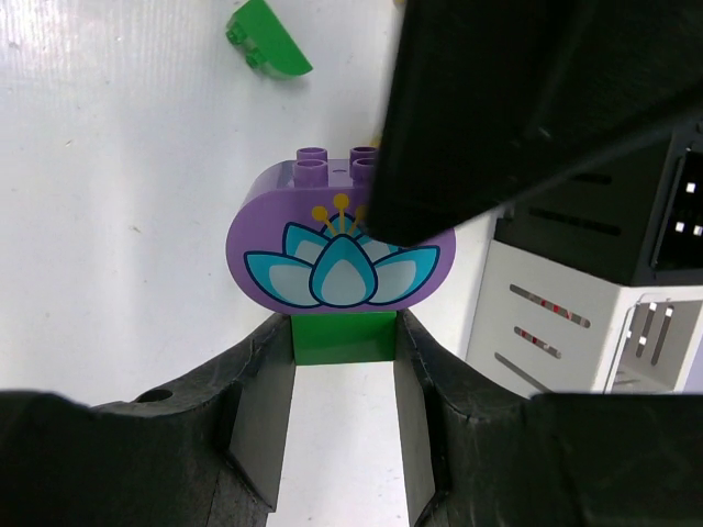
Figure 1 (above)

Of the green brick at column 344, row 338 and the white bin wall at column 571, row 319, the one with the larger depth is the white bin wall.
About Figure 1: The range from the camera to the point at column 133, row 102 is 24.7 cm.
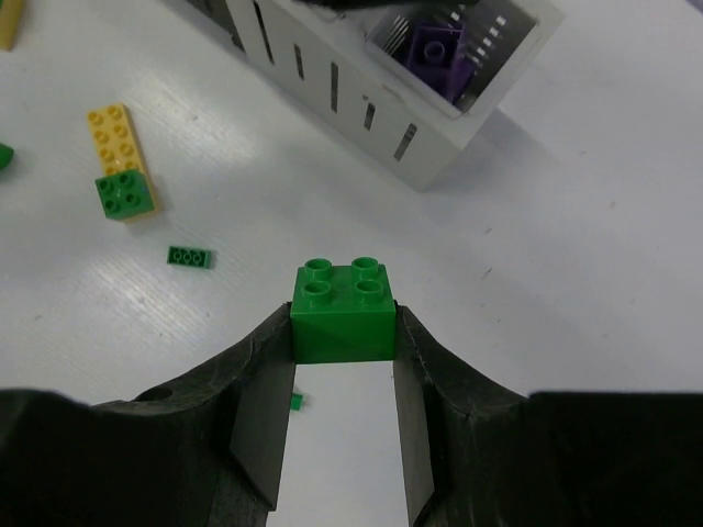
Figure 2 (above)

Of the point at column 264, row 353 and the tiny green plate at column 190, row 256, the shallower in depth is the point at column 264, row 353.
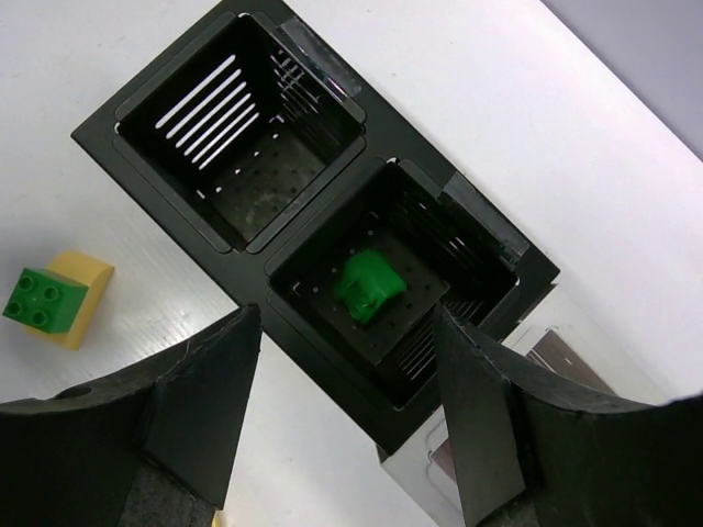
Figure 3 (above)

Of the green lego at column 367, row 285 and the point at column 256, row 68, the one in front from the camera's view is the point at column 256, row 68.
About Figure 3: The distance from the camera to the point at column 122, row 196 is 30.6 cm.
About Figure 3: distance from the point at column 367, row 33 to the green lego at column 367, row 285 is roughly 19.6 cm
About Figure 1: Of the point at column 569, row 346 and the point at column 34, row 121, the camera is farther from the point at column 569, row 346.
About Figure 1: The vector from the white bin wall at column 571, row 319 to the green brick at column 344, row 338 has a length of 22.8 cm.
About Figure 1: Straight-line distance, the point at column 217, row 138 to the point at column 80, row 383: 18.3 cm.
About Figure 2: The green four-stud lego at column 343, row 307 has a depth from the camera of 13.1 cm.
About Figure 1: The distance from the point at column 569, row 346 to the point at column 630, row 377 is 8.1 cm.
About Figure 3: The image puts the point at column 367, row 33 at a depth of 32.6 cm.
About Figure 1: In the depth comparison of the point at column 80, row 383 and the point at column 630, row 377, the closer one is the point at column 80, row 383.
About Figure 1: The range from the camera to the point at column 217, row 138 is 27.1 cm.
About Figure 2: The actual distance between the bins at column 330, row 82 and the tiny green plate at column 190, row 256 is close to 17.9 cm.
